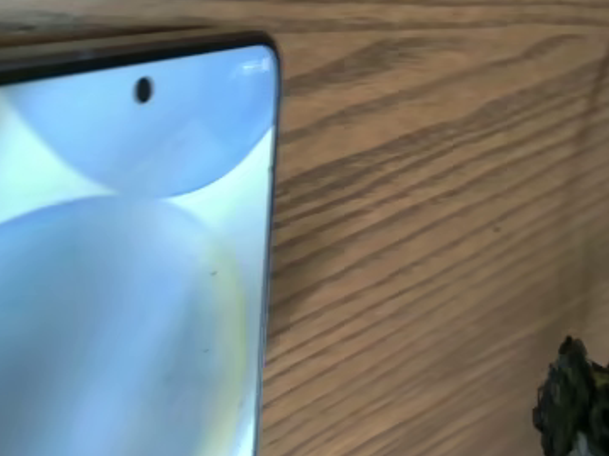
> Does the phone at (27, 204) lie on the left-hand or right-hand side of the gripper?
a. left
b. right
a
